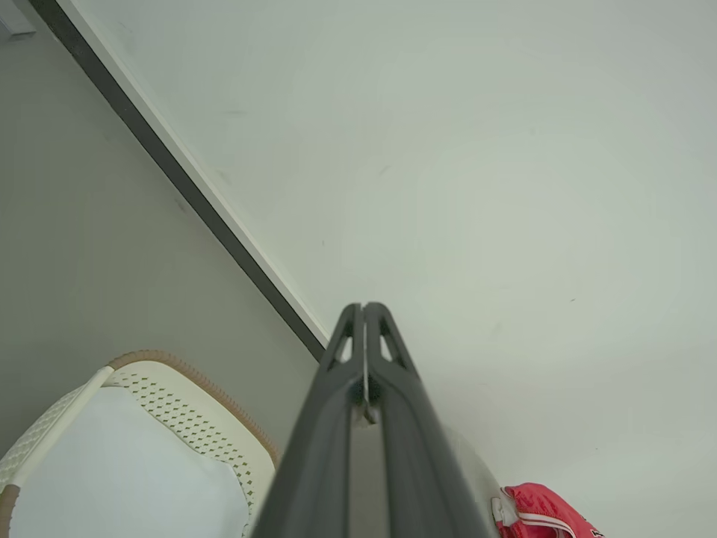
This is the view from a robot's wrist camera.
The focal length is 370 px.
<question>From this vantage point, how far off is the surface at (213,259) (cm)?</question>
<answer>Maybe 73.2cm.</answer>
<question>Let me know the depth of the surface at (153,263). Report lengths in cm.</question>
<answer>Approximately 60.7cm.</answer>
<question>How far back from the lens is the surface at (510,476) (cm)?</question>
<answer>109.2cm.</answer>
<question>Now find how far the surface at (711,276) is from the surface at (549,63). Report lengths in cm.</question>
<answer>They're about 51.2cm apart.</answer>
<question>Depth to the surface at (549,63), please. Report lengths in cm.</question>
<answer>52.7cm or so.</answer>
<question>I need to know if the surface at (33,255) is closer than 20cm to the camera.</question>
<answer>No</answer>
